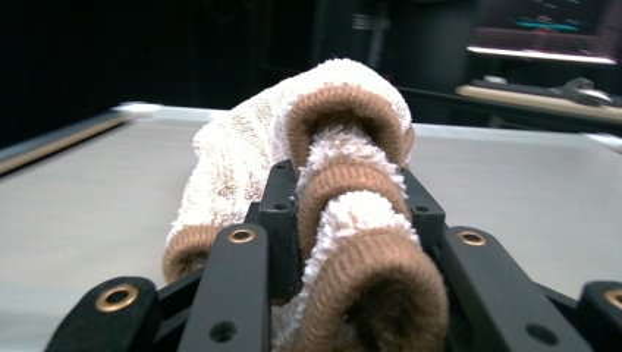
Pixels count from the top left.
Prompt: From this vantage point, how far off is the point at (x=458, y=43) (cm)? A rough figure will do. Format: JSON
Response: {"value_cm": 143}

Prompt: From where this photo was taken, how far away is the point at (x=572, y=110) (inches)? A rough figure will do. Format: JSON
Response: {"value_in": 40}

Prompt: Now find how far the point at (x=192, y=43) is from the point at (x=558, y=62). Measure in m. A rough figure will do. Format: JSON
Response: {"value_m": 1.55}

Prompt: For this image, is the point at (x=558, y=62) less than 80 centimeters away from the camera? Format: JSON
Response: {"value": false}

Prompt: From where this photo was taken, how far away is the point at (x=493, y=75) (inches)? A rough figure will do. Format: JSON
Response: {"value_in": 60}

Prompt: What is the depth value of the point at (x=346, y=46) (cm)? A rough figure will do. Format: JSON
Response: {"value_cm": 152}

